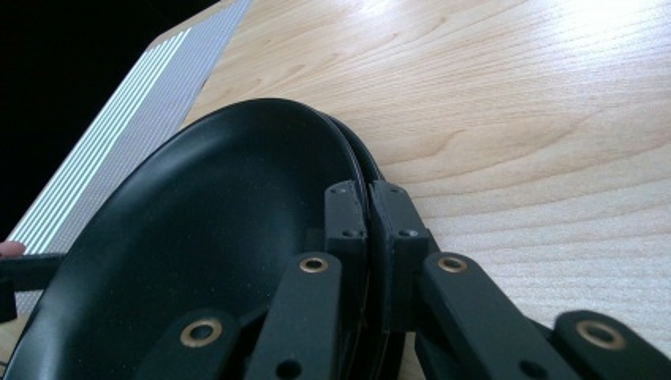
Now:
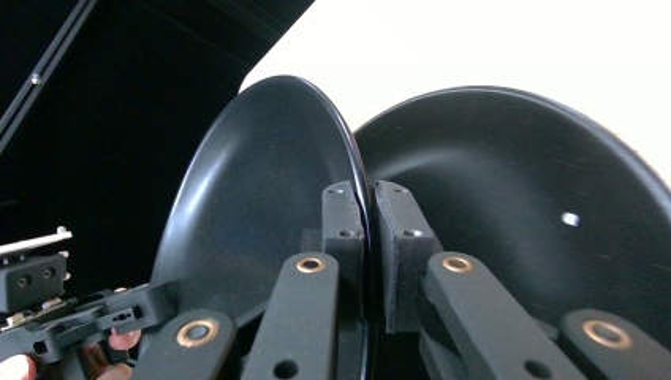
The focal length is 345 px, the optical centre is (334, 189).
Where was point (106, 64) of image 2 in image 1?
out of view
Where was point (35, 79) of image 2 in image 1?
out of view
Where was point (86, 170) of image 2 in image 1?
out of view
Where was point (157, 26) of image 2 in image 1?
out of view
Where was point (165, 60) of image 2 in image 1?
out of view
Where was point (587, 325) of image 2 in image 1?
on the gripper
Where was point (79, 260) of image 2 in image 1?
out of view
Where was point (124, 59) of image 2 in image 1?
out of view
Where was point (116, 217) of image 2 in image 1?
out of view
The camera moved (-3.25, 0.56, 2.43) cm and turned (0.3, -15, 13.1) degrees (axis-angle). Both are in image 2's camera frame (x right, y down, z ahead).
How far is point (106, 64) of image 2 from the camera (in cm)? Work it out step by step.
Same point in image 1: out of view, so can't triangulate
Estimated depth ≈ 106.0 cm
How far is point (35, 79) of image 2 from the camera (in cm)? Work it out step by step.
Same point in image 1: out of view, so can't triangulate
Estimated depth ≈ 95.9 cm
